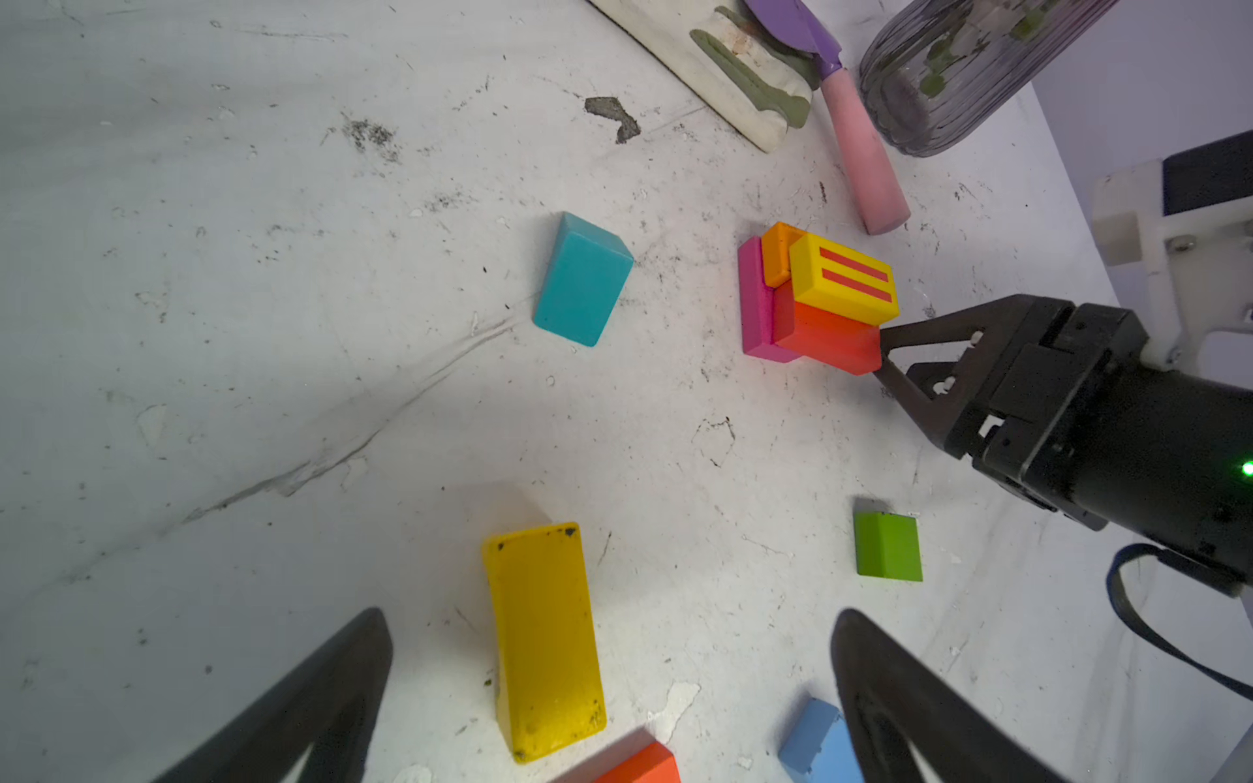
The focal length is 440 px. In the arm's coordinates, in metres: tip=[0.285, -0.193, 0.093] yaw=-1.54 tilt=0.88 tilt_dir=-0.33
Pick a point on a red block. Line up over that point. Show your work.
Red block: at (827, 340)
Spot straight below the gripper: (550, 615)
Offset right in the image ~ 0.135 m
Offset up in the image ~ 0.109 m
Image right, in the arm's axes = (cos(yaw), sin(yaw)) = (cos(-1.54), sin(-1.54)) = (0.031, -1.000)
Image up, in the arm's axes = (-sin(yaw), cos(yaw)) = (1.000, 0.031)
Move = offset right * image right + offset up * image up = 0.135 * (0.031, -1.000) + 0.109 * (1.000, 0.031) = (0.113, -0.132) m
Goal = tip + move = (0.285, -0.193) + (0.113, -0.132) = (0.398, -0.325) m
Length of the move = sqrt(0.113**2 + (-0.132)**2) = 0.174 m
Lined up to begin with (within 0.02 m)? 0.174 >= 0.02, so no
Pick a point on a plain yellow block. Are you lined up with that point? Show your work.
Plain yellow block: at (542, 637)
Spot straight below the gripper: (550, 615)
Offset right in the image ~ -0.002 m
Offset up in the image ~ -0.006 m
Image right, in the arm's axes = (cos(yaw), sin(yaw)) = (cos(-1.54), sin(-1.54)) = (0.031, -1.000)
Image up, in the arm's axes = (-sin(yaw), cos(yaw)) = (1.000, 0.031)
Move = offset right * image right + offset up * image up = -0.002 * (0.031, -1.000) + (-0.006) * (1.000, 0.031) = (-0.006, 0.002) m
Goal = tip + move = (0.285, -0.193) + (-0.006, 0.002) = (0.279, -0.191) m
Length of the move = sqrt((-0.006)**2 + 0.002**2) = 0.006 m
Lined up (within 0.02 m)? 0.006 < 0.02, so yes
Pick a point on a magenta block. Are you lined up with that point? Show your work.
Magenta block: at (756, 305)
Spot straight below the gripper: (550, 615)
Offset right in the image ~ 0.108 m
Offset up in the image ~ 0.130 m
Image right, in the arm's axes = (cos(yaw), sin(yaw)) = (cos(-1.54), sin(-1.54)) = (0.031, -1.000)
Image up, in the arm's axes = (-sin(yaw), cos(yaw)) = (1.000, 0.031)
Move = offset right * image right + offset up * image up = 0.108 * (0.031, -1.000) + 0.130 * (1.000, 0.031) = (0.133, -0.104) m
Goal = tip + move = (0.285, -0.193) + (0.133, -0.104) = (0.418, -0.297) m
Length of the move = sqrt(0.133**2 + (-0.104)**2) = 0.169 m
Lined up (within 0.02 m)? 0.169 >= 0.02, so no
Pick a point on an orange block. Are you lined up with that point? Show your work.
Orange block: at (777, 255)
Spot straight below the gripper: (550, 615)
Offset right in the image ~ 0.110 m
Offset up in the image ~ 0.148 m
Image right, in the arm's axes = (cos(yaw), sin(yaw)) = (cos(-1.54), sin(-1.54)) = (0.031, -1.000)
Image up, in the arm's axes = (-sin(yaw), cos(yaw)) = (1.000, 0.031)
Move = offset right * image right + offset up * image up = 0.110 * (0.031, -1.000) + 0.148 * (1.000, 0.031) = (0.151, -0.105) m
Goal = tip + move = (0.285, -0.193) + (0.151, -0.105) = (0.436, -0.298) m
Length of the move = sqrt(0.151**2 + (-0.105)**2) = 0.184 m
Lined up (within 0.02 m)? 0.184 >= 0.02, so no
